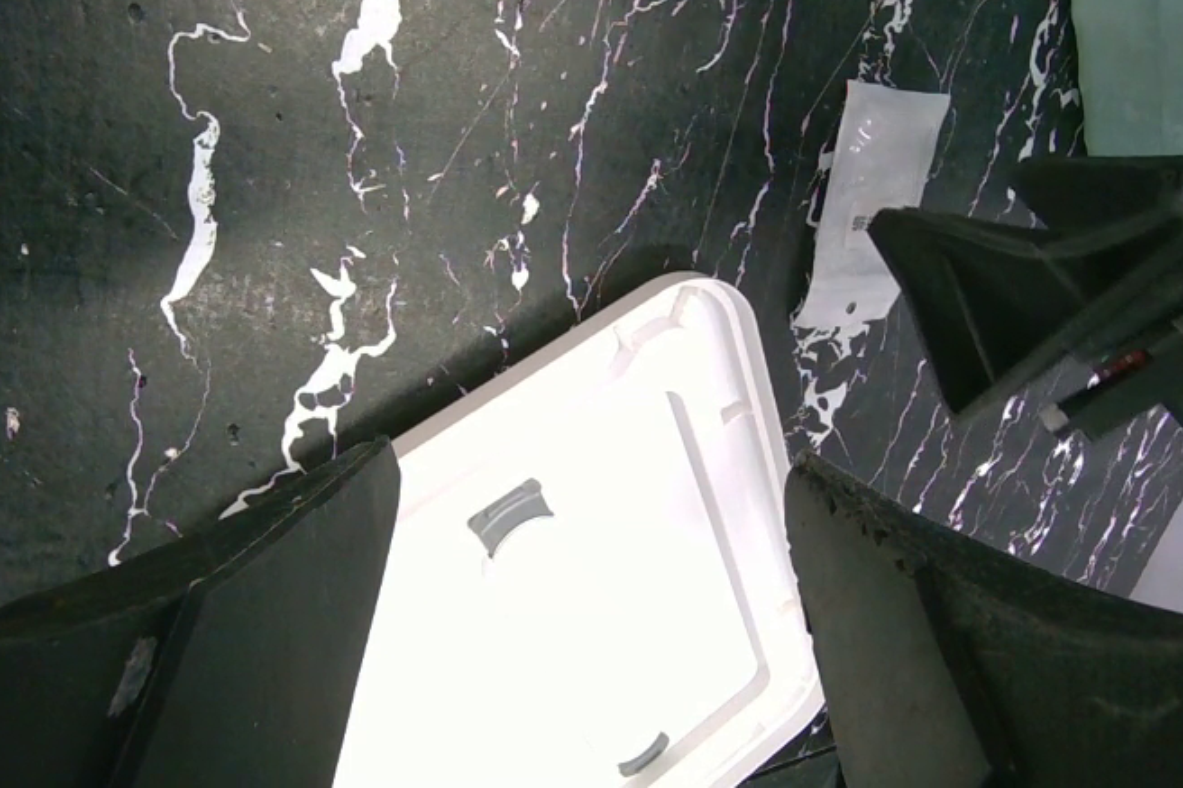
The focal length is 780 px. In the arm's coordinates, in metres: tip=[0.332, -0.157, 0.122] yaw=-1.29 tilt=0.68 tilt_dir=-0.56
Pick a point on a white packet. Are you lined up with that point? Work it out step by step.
White packet: at (889, 125)
Going straight down, the gripper lands at: (405, 292)
Offset right in the picture ≈ 0.198 m
Offset up in the picture ≈ 0.033 m
Picture right, in the arm's axes = (cos(yaw), sin(yaw)) = (cos(-1.29), sin(-1.29)) = (0.277, -0.961)
Picture up, in the arm's axes = (-sin(yaw), cos(yaw)) = (0.961, 0.277)
Move = offset right × picture right + offset up × picture up = 0.198 × (0.277, -0.961) + 0.033 × (0.961, 0.277) = (0.087, -0.181) m
Target = tip + move = (0.332, -0.157) + (0.087, -0.181) = (0.419, -0.338) m
Length of the move = √(0.087² + (-0.181)²) = 0.201 m
Lined up (within 0.02 m)? 0.201 ≥ 0.02, so no
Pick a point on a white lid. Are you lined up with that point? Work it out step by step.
White lid: at (586, 657)
Going straight down, the gripper lands at: (405, 292)
Offset right in the picture ≈ 0.059 m
Offset up in the picture ≈ -0.175 m
Picture right, in the arm's axes = (cos(yaw), sin(yaw)) = (cos(-1.29), sin(-1.29)) = (0.277, -0.961)
Picture up, in the arm's axes = (-sin(yaw), cos(yaw)) = (0.961, 0.277)
Move = offset right × picture right + offset up × picture up = 0.059 × (0.277, -0.961) + (-0.175) × (0.961, 0.277) = (-0.152, -0.105) m
Target = tip + move = (0.332, -0.157) + (-0.152, -0.105) = (0.180, -0.262) m
Length of the move = √((-0.152)² + (-0.105)²) = 0.185 m
Lined up (within 0.02 m)? 0.185 ≥ 0.02, so no
